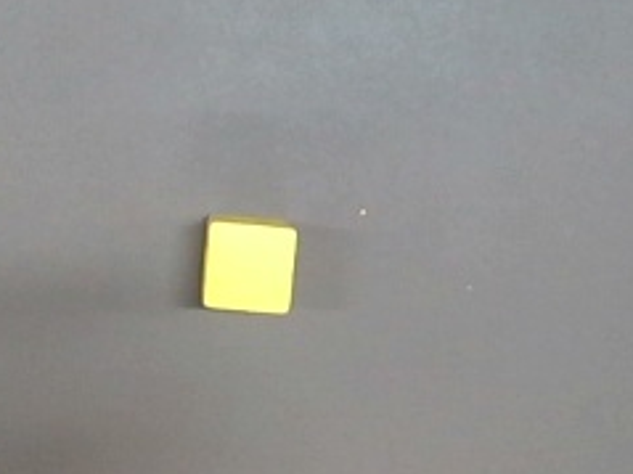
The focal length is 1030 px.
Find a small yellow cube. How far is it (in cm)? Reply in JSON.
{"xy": [252, 268], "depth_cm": 58.6}
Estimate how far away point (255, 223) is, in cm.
59.5
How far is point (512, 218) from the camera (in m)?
0.628
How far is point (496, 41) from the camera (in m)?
0.603
